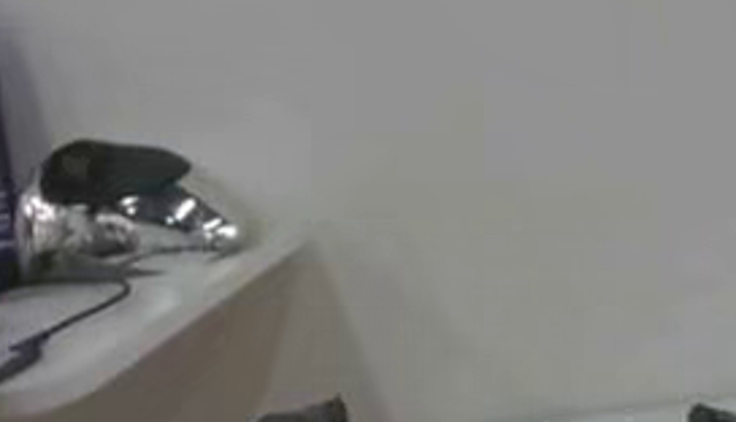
How distant is the point at (x=144, y=415) from the point at (x=472, y=117)? In inches, please. Number only.

17.1

Between the point at (x=726, y=144) and the point at (x=144, y=415), which is at greater depth?

point at (x=144, y=415)

please estimate depth for the point at (x=713, y=177)
In inches, please. Number only.

27.2

Work out how far the point at (x=639, y=255) is from the camera's viewpoint. In inches, please. Number only.

28.4

I want to know how far the point at (x=117, y=217) is from the camera. In inches, please. Number only.

29.9

how far the point at (x=639, y=255) from the point at (x=642, y=220)
In inches, please. Number only.

1.2

